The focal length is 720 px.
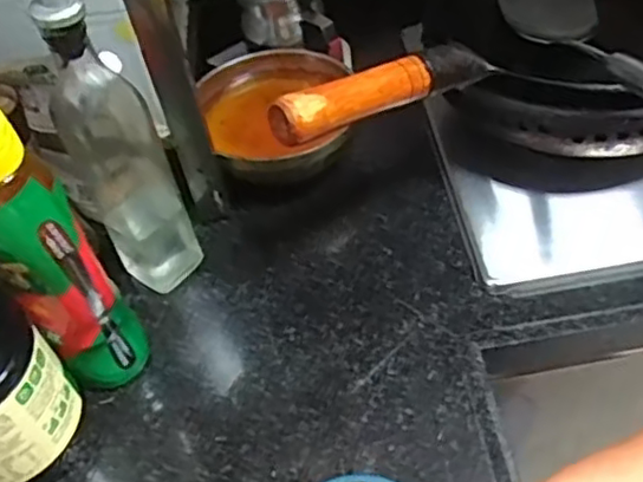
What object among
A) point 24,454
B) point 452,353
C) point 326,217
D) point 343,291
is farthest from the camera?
point 326,217

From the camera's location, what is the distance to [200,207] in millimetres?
706

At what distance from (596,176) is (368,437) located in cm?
33.9

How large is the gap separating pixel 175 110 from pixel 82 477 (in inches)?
11.87

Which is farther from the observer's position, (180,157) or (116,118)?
(180,157)

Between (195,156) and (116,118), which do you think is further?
(195,156)

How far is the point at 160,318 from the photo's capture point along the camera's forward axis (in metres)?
0.64

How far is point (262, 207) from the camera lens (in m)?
0.72

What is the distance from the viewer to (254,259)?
0.67 m

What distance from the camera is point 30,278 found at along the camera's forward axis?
19.30 inches

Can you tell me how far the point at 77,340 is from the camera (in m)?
0.55

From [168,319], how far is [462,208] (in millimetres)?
281

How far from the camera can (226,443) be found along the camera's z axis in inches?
21.77

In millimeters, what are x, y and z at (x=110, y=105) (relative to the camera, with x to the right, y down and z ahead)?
(-162, -105, 568)

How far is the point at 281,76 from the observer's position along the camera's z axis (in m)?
0.79

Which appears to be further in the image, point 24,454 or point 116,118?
point 116,118

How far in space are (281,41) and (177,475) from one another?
46.1 cm

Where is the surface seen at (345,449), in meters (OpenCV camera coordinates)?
(0.018, 0.155, 0.536)

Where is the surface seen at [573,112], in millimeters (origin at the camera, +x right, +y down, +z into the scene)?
(209, -106, 580)

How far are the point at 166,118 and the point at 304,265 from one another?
17.7 centimetres

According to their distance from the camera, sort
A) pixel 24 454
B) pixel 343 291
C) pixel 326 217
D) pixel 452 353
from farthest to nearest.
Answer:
pixel 326 217 → pixel 343 291 → pixel 452 353 → pixel 24 454

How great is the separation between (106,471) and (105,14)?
375mm

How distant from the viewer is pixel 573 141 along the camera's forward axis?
600 mm
